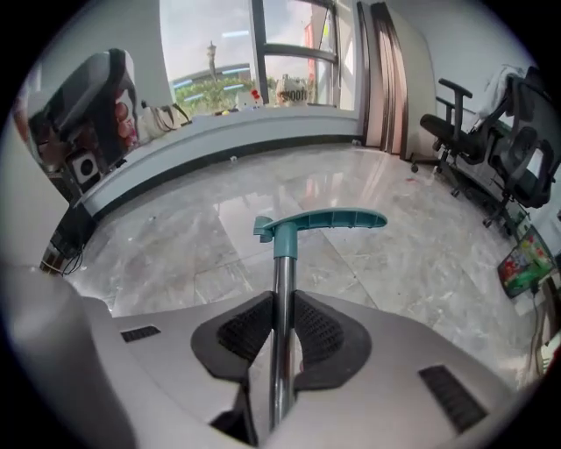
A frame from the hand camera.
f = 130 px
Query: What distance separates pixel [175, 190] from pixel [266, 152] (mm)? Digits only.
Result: 852
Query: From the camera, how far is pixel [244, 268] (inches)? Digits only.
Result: 14.4
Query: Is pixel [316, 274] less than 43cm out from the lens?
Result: Yes
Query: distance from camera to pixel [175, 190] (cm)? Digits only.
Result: 79.5
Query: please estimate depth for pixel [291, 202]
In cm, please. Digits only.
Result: 57.4
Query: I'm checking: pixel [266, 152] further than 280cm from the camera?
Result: No
